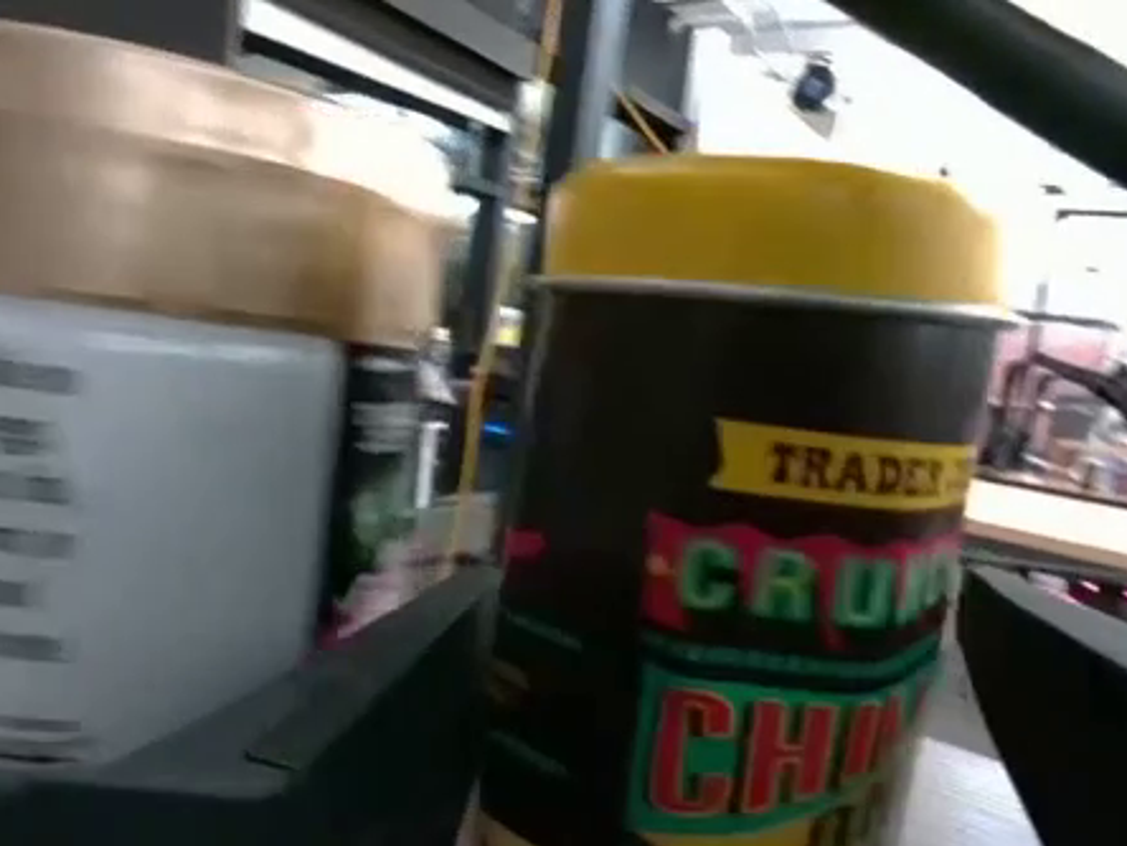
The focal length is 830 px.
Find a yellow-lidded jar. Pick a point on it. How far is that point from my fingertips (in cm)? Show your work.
Where the fingertips would meet: pixel (738, 602), depth: about 10.9 cm
Yellow-lidded jar: pixel (760, 511), depth: about 7.3 cm
Forward = object depth - fingertip depth = 7.3 - 10.9 = -3.6 cm
Right of the fingertips: about -0.2 cm
Down from the fingertips: about -1.4 cm
Distance = sqrt(forward^2 + right^2 + down^2) = sqrt((-3.6)^2 + (-0.2)^2 + (-1.4)^2) = 3.9 cm
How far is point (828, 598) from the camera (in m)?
0.075
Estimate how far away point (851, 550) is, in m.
0.074
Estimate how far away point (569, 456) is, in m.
0.079
